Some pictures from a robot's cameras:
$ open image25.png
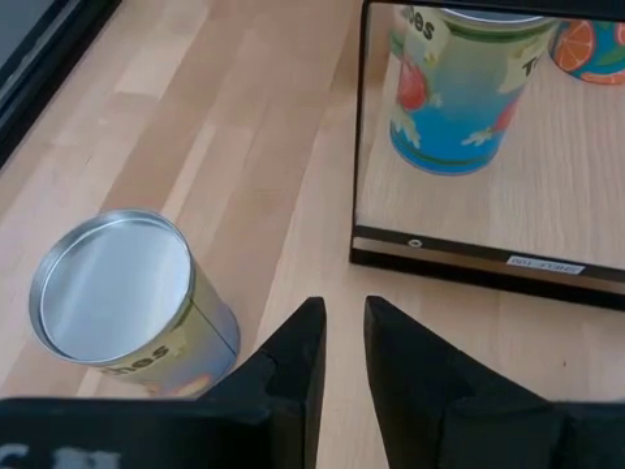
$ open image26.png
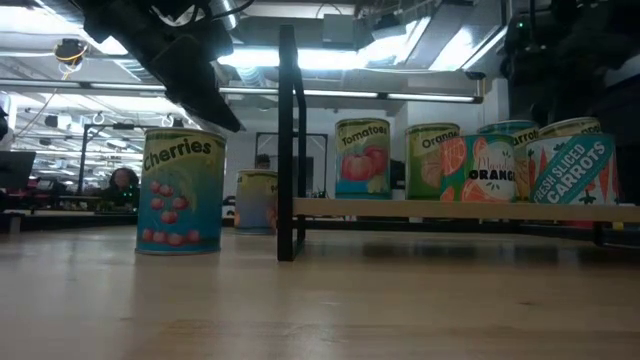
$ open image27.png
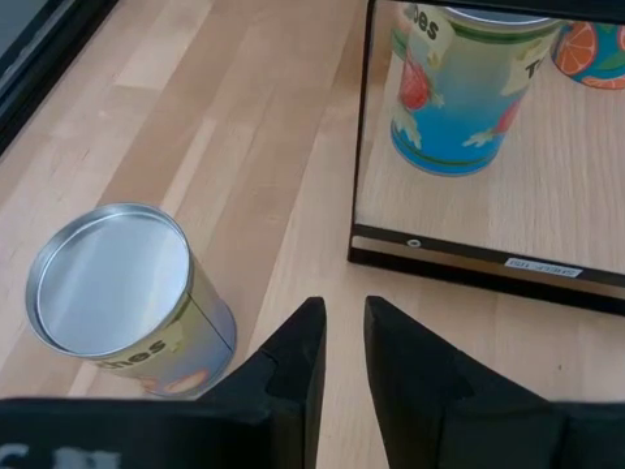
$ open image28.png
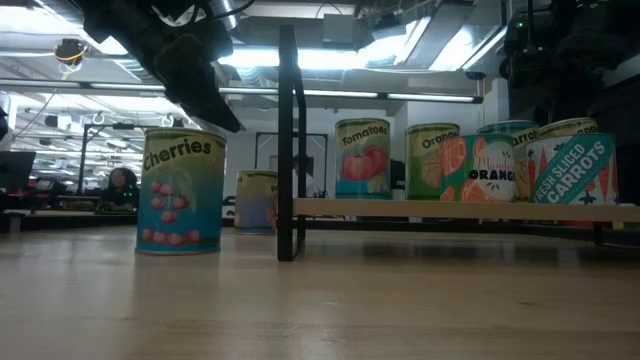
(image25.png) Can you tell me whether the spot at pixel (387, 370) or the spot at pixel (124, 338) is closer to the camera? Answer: The spot at pixel (387, 370).
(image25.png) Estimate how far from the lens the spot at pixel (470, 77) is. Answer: 7.6 inches.
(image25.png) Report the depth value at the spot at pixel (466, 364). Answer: 2.8 inches.
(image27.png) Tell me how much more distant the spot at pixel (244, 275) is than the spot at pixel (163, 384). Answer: 2.6 inches.
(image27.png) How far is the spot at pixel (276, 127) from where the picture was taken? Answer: 13.2 inches.
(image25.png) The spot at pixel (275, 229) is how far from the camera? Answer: 11.4 inches.
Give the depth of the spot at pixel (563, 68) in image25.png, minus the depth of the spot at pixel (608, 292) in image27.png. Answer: 2.2 inches.
